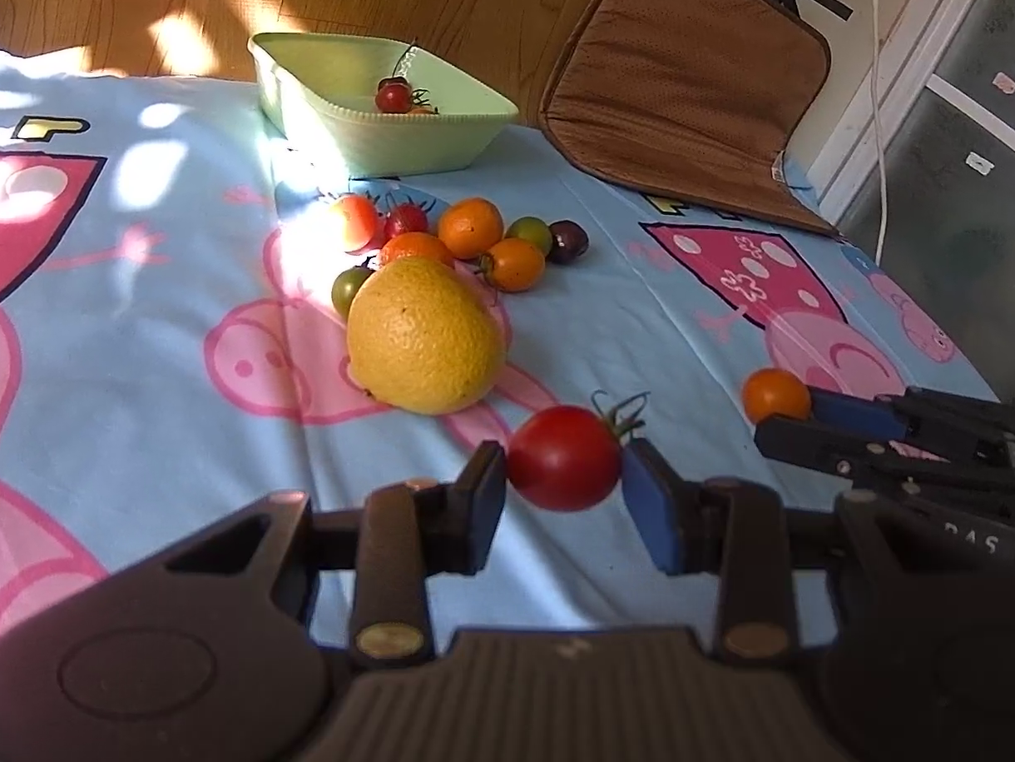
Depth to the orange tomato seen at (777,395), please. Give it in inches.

9.4 in

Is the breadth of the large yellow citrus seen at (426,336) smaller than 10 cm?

yes

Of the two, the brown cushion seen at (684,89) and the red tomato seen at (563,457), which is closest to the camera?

the red tomato

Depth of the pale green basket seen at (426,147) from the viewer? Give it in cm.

40.0 cm

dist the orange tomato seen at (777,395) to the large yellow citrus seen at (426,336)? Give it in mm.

138 mm

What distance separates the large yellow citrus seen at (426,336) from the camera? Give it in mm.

224 mm

